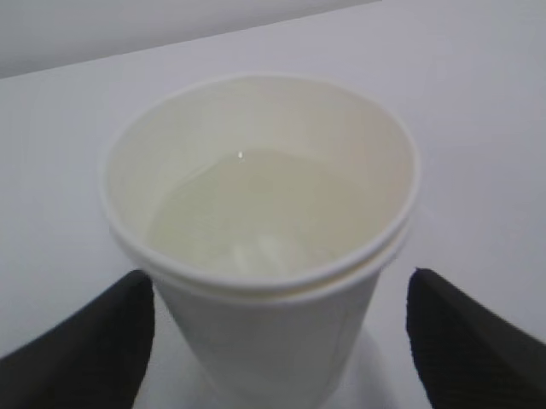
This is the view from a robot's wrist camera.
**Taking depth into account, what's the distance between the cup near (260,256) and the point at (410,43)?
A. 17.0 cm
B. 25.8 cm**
B.

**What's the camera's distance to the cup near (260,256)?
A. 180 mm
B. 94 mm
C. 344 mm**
A.

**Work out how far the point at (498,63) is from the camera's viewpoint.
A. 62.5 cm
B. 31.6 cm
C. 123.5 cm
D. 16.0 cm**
B.

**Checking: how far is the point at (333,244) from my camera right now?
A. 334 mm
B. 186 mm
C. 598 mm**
B.

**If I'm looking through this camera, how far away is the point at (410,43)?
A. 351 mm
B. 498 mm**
A.

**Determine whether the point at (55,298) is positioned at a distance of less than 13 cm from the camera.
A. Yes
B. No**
B.

